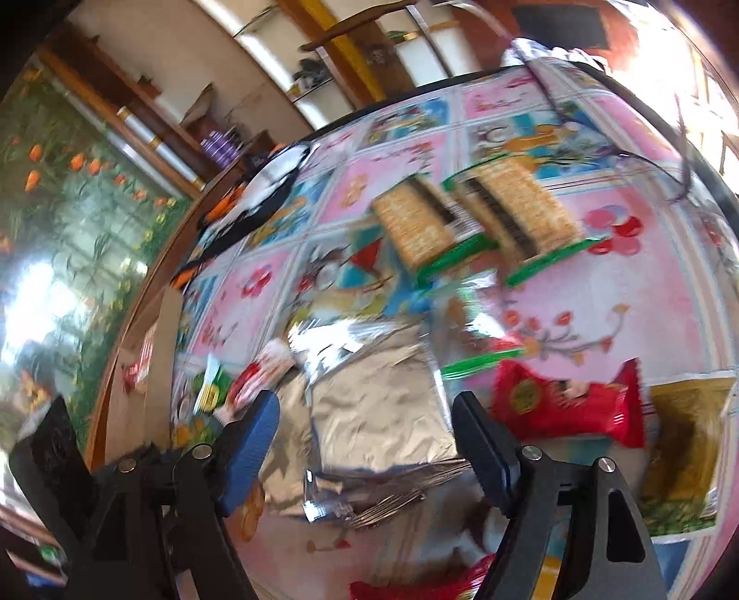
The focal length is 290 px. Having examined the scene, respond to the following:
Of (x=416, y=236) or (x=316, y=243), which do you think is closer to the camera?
(x=416, y=236)

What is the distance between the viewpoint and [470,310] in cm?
12.0

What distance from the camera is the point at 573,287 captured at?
0.113 m

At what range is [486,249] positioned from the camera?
0.485 feet

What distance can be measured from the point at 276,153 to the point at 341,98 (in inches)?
44.17

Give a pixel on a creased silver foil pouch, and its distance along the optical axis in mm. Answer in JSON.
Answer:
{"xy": [370, 416], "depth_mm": 110}

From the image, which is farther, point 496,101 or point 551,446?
point 496,101

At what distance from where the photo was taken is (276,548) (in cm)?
12.3

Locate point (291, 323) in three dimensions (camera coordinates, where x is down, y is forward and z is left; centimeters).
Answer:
(0.4, 21.0, 5.5)

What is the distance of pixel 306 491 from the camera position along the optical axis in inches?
4.42

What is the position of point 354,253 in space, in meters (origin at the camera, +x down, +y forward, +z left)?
(-0.051, 0.216, 0.008)

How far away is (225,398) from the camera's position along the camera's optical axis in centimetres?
19.5

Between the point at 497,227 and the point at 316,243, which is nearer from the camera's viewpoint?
the point at 497,227

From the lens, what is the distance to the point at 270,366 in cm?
17.8

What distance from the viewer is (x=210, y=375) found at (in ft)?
0.626

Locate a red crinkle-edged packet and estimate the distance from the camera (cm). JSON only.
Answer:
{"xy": [564, 406], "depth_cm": 8.1}

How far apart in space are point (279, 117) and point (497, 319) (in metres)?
1.762

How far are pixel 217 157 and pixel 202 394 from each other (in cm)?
154.9
